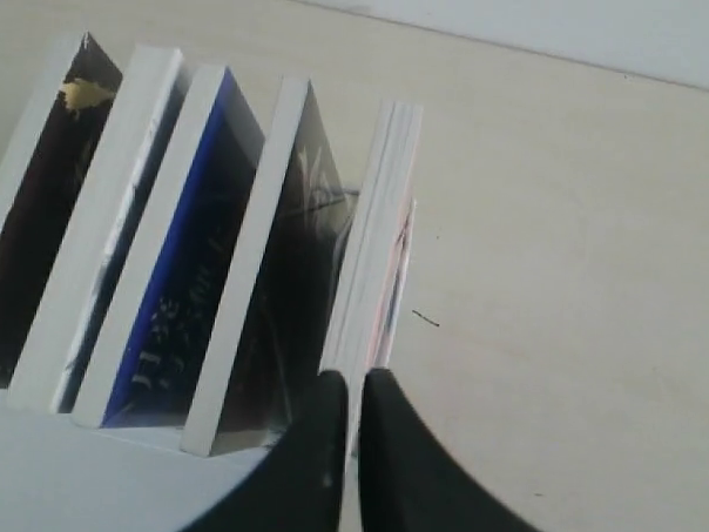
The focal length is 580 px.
(1) how much further forward from the gripper tips to the blue book near (180, 276)
[mm]
Solution: 114 millimetres
(2) Is the gripper currently to the right of the blue book near (180, 276), so that it must move left?
Solution: yes
